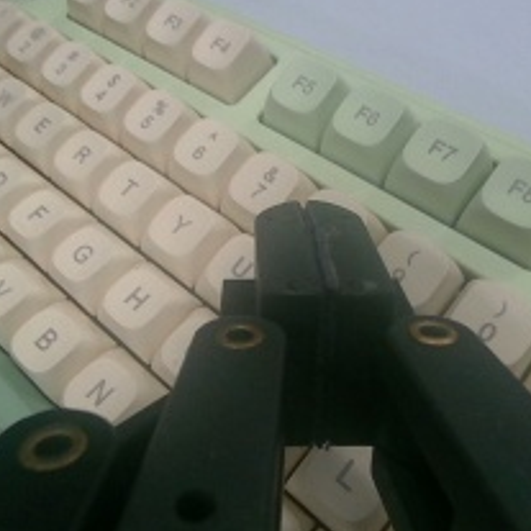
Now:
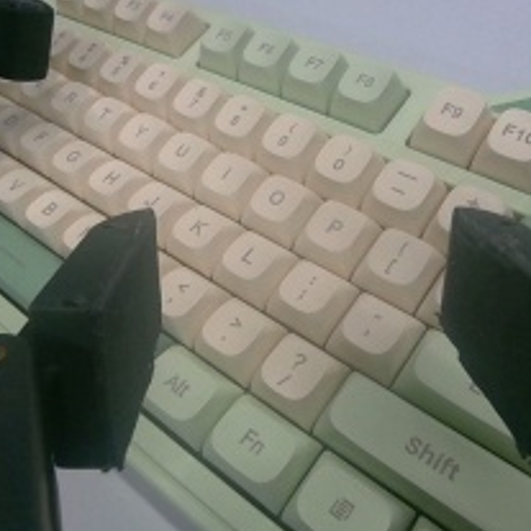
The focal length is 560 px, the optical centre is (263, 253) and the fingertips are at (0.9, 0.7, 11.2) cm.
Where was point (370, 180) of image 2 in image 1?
out of view
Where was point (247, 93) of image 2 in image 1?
[334, 177]
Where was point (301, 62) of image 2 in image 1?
[422, 147]
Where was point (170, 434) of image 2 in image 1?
out of view
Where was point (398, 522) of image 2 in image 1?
out of view
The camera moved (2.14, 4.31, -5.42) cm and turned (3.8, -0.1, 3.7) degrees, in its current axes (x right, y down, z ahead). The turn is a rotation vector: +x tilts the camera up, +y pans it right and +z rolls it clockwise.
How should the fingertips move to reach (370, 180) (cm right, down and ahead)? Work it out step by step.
In image 1: out of view, so can't triangulate
Depth by eye ≈ 15.3 cm
Right of the camera = (x - centre x) × depth / focal length = (370 - 263) × 15.3 / 560 = 2.9 cm
Down from the camera = (y - centre y) × depth / focal length = (180 - 253) × 15.3 / 560 = -2.0 cm
Offset = (right, down, depth) - fingertips = (2.9, -2.0, 15.3) - (0.9, 0.7, 11.2) = (2.0, -2.7, 4.1) cm
Between the fingers? no
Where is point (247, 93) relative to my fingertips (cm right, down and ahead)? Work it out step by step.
In image 1: (334, 177)
Lens distortion: small
With the camera's turn undone = (334, 177) rotated by (-3.8, 0.1, -3.7) degrees = (331, 210)
Shift in y = 210 - 93 = 117 px
Pixels from centre = 210 - 253 = -43 px
Depth = (focal length × move down - pixels from centre × move ahead) / shift = (560 × 4.31 - (-43) × (-5.42)) / 117 = (2413.6 - 233.06) / 117 = 2180.54 / 117 = 18.6 cm
Right of the camera = (x - centre x) × depth / focal length = (247 - 263) × 18.6 / 560 = -0.5 cm
Down from the camera = (y - centre y) × depth / focal length = (93 - 253) × 18.6 / 560 = -5.3 cm
Offset = (right, down, depth) - fingertips = (-0.5, -5.3, 18.6) - (0.9, 0.7, 11.2) = (-1.4, -6.0, 7.4) cm
Between the fingers? no
